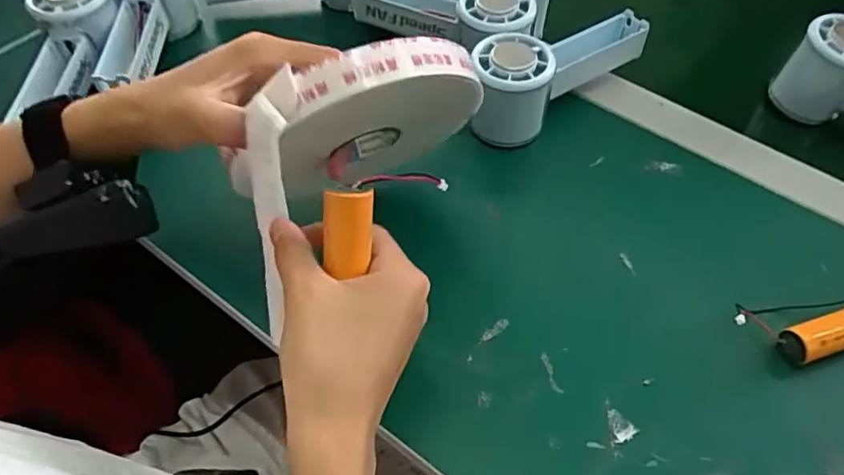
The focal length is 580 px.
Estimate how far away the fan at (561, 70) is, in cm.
43.6
